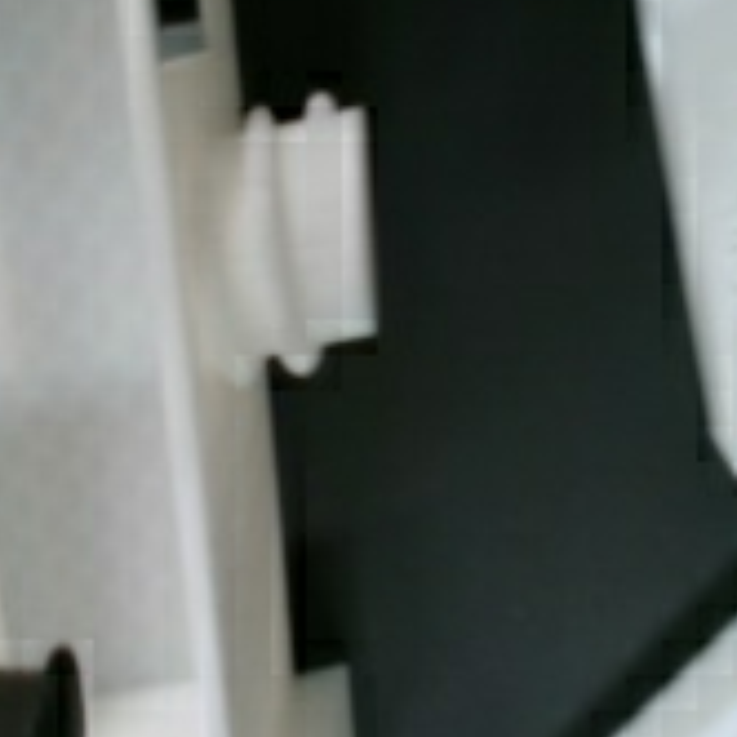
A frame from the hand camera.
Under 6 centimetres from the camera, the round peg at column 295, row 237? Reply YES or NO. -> NO
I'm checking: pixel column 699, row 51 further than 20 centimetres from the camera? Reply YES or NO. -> NO
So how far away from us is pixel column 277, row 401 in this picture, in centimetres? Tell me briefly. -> Looking through the camera, pixel column 277, row 401 is about 14.1 centimetres away.
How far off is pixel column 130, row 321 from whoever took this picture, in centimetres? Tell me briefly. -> From where the picture was taken, pixel column 130, row 321 is about 13.9 centimetres away.
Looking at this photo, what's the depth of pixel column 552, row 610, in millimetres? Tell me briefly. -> Along the camera's viewing axis, pixel column 552, row 610 is 146 millimetres out.
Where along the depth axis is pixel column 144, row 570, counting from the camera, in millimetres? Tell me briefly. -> Seen from the camera, pixel column 144, row 570 lies at a depth of 147 millimetres.
